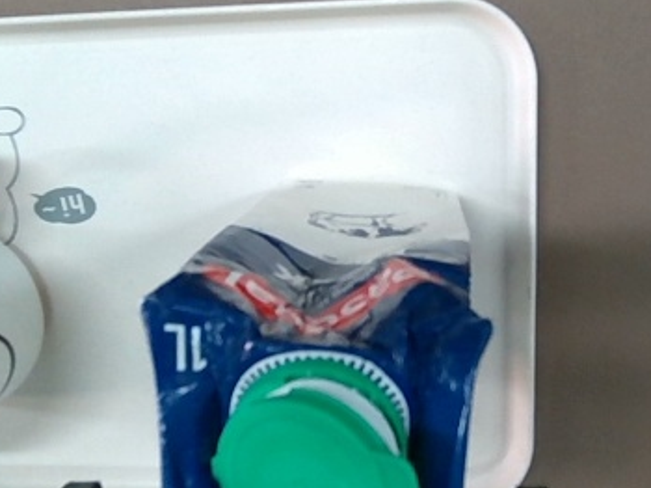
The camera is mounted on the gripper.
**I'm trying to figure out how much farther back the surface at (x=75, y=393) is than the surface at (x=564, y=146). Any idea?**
around 4.6 centimetres

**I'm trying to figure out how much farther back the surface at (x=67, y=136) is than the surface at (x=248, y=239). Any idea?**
around 14.1 centimetres

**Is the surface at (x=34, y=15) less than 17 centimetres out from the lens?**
no

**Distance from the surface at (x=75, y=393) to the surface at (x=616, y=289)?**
around 24.8 centimetres

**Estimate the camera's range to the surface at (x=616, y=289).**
around 30.0 centimetres

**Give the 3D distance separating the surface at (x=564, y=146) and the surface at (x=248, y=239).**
around 17.0 centimetres

